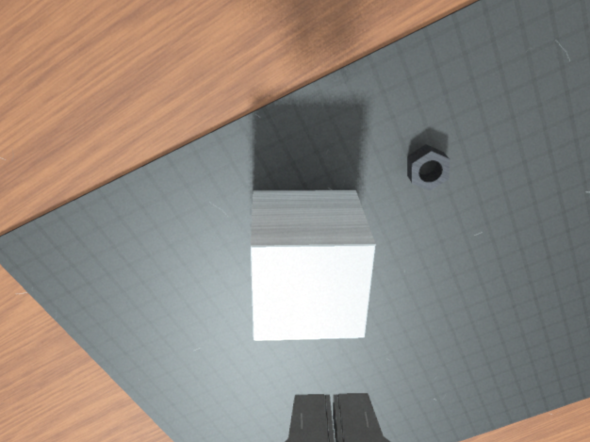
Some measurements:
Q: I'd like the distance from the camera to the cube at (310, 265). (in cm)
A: ~18.3 centimeters.
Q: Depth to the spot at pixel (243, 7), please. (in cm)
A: ~18.2 centimeters.
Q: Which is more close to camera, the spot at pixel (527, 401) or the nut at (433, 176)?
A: The nut at (433, 176).
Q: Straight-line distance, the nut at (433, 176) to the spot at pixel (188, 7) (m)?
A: ~0.121 meters.
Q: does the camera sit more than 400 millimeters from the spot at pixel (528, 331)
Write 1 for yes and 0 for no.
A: 0
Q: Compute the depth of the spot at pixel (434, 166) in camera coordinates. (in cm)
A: ~21.6 centimeters.
